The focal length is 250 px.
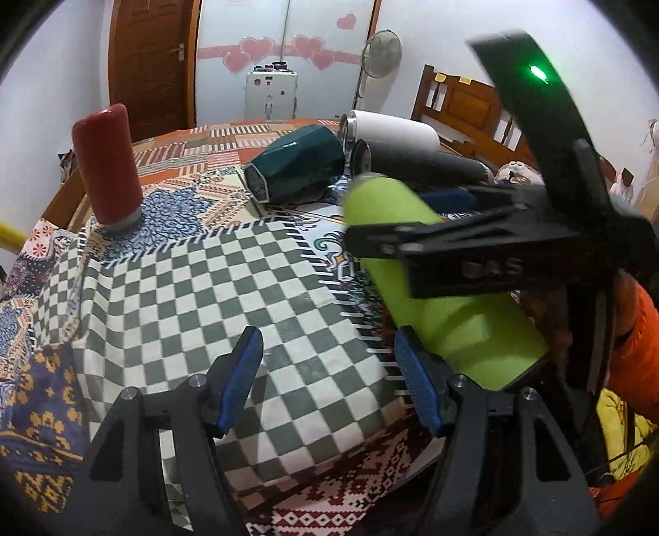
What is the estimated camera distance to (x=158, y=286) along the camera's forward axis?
156mm

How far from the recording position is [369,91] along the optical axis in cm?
192.7

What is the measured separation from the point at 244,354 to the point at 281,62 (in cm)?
201.7

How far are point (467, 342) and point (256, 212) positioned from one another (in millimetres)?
210

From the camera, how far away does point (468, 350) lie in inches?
3.70

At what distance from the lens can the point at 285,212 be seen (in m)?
0.240

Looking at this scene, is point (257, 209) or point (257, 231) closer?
point (257, 231)

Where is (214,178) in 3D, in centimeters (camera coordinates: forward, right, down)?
(28.5, -14.7, -11.1)

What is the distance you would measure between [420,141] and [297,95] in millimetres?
2030

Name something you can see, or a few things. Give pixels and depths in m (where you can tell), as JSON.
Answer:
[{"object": "checked cloth", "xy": [214, 289], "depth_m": 0.163}, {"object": "red cup", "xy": [108, 165]}]

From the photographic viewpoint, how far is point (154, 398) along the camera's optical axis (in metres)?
0.062

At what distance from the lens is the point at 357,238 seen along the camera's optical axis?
0.137m

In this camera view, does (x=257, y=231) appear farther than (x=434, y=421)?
Yes

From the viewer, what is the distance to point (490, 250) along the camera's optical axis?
0.074m

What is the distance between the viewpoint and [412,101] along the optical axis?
1538mm

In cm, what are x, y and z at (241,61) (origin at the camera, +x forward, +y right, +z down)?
(140.3, -69.3, -159.0)

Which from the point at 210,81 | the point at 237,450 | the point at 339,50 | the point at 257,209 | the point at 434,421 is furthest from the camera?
the point at 339,50

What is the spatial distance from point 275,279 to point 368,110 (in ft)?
7.837
